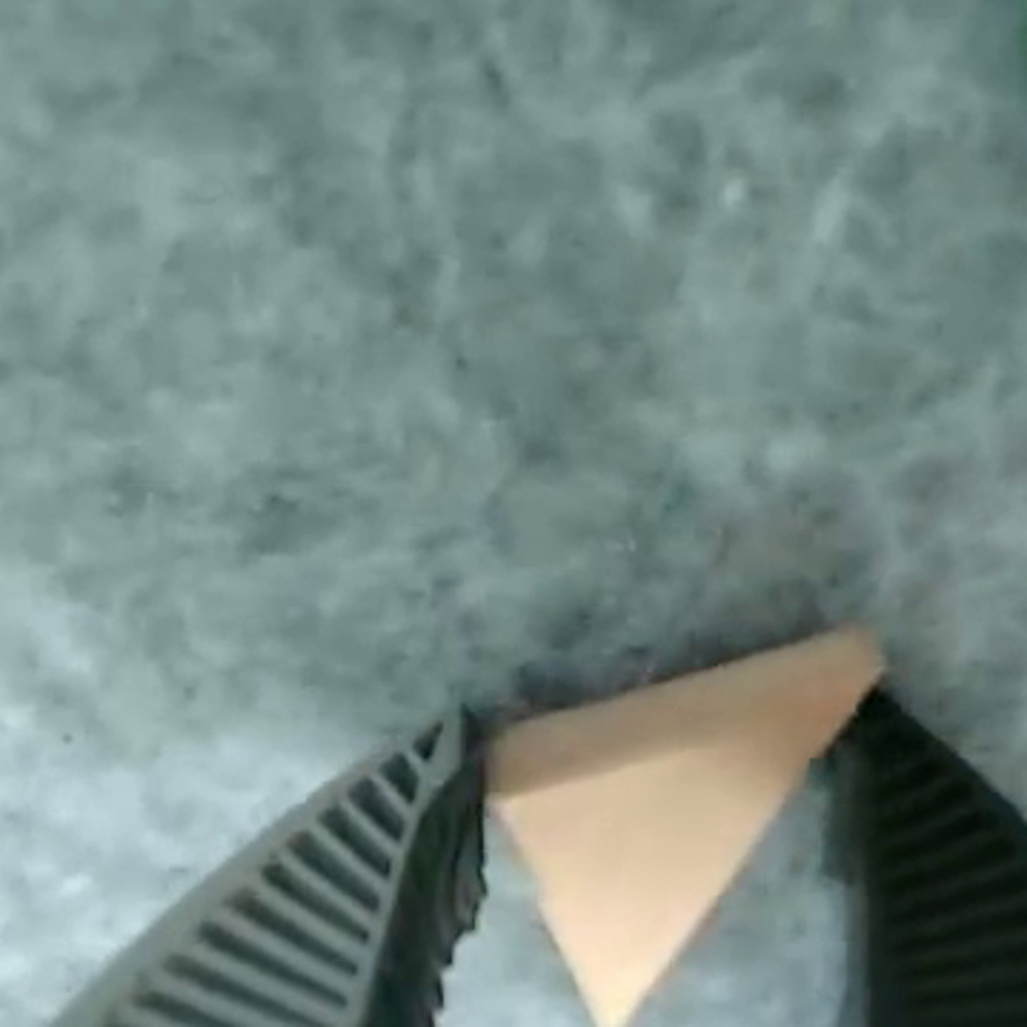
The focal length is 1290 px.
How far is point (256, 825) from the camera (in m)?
0.117
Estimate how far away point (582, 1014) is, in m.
0.131
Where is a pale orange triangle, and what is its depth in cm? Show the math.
Pixel: (656, 816)
Edges: (567, 710), (754, 847)
Size in pixels = sqrt((754 - 567)^2 + (847 - 710)^2) = 232 px
Real size: about 2.0 cm
Distance = focal length * real size / size in pixels = 1290 * 2.0 / 232 = 11.1 cm
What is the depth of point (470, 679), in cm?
11.2
